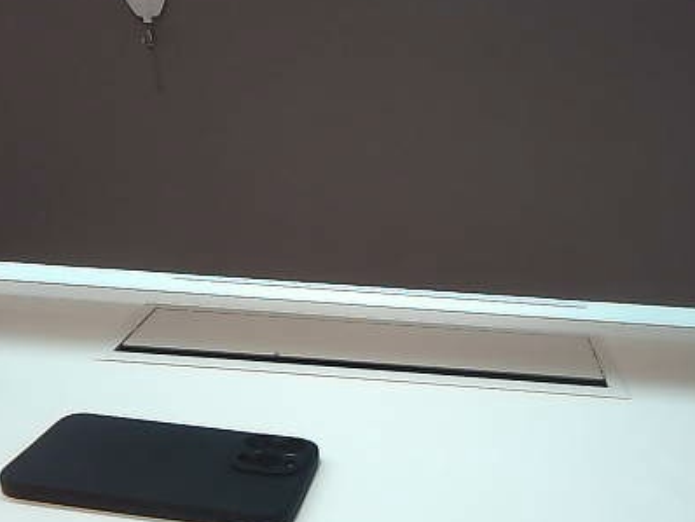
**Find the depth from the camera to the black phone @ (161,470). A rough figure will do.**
I'd estimate 44 cm.

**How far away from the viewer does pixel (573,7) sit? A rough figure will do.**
Roughly 62 cm.

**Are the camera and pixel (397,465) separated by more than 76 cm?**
no

